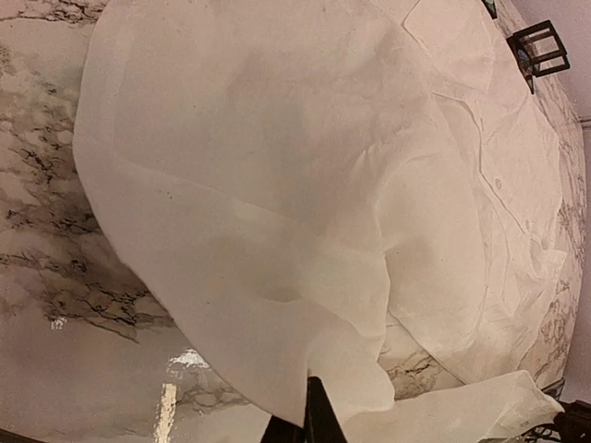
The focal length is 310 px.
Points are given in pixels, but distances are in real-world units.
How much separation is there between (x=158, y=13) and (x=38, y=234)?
0.420 ft

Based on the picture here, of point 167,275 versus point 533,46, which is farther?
point 533,46

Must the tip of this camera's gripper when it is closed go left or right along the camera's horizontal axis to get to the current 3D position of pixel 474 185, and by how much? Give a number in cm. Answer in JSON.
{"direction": "right", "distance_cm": 15.6}

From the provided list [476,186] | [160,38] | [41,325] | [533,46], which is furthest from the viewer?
[533,46]

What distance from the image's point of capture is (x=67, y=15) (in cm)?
10.6

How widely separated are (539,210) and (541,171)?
0.062m

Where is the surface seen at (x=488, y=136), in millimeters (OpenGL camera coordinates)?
(194, 94, -273)

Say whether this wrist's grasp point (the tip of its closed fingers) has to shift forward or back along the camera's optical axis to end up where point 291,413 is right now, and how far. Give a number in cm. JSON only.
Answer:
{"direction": "back", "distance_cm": 2.3}

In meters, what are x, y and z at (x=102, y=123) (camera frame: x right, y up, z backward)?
(-0.093, 0.048, -0.119)

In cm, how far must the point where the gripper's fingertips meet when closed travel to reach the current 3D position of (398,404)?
16.3

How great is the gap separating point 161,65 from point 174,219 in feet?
0.252

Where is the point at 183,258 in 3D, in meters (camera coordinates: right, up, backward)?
(-0.053, -0.014, -0.133)

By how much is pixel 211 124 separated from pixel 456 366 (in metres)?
0.284

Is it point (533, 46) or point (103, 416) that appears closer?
point (103, 416)

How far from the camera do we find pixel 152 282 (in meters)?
0.128

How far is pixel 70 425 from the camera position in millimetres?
107

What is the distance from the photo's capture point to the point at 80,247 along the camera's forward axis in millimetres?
118

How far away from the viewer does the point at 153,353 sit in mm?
133

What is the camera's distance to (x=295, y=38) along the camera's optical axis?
0.473 ft

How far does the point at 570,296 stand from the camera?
19.15 inches

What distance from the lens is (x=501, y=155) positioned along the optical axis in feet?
0.946

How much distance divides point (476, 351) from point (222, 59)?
0.329 meters

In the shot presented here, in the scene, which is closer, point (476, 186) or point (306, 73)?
point (306, 73)

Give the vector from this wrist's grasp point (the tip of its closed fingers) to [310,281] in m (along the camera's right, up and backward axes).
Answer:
(0.004, 0.026, -0.061)

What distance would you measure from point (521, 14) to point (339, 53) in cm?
61.4

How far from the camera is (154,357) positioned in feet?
0.437

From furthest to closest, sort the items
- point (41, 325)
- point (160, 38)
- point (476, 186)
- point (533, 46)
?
point (533, 46), point (476, 186), point (160, 38), point (41, 325)
